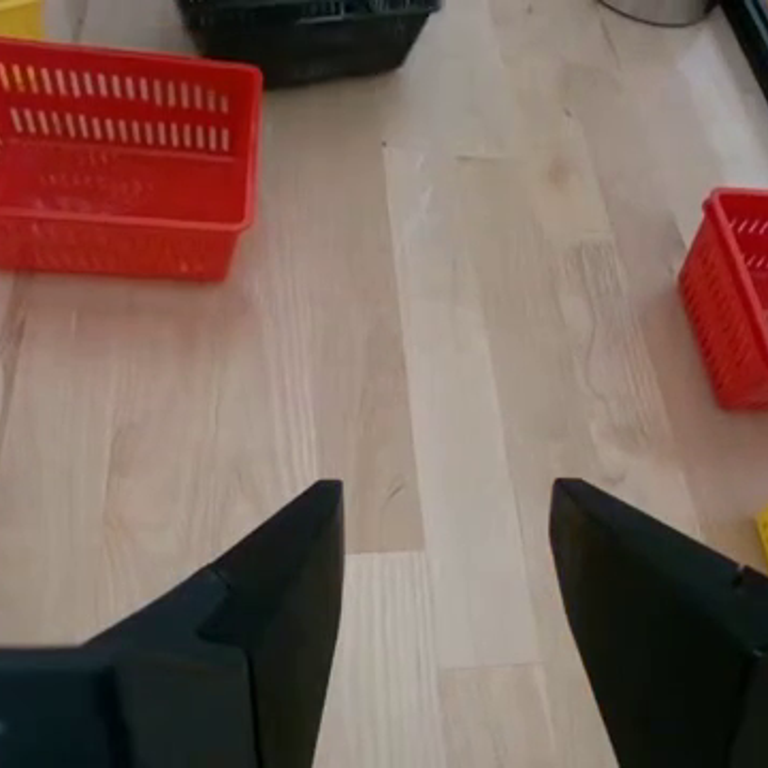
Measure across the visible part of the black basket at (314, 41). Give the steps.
Real size ≈ 13.0 cm
Edge pixels: (195, 43), (412, 43)
Apparent size = 412 - 195 = 217 px
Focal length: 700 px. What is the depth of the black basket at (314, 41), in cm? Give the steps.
Distance from the camera = focal length · real size / apparent size = 700 · 13.0 / 217 = 41.9 cm
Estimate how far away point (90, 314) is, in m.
0.341
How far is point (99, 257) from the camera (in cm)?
33.3
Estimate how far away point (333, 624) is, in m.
0.093
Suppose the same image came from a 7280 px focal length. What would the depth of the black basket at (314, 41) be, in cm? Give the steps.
Distance from the camera = focal length · real size / apparent size = 7280 · 13.0 / 217 = 436.1 cm
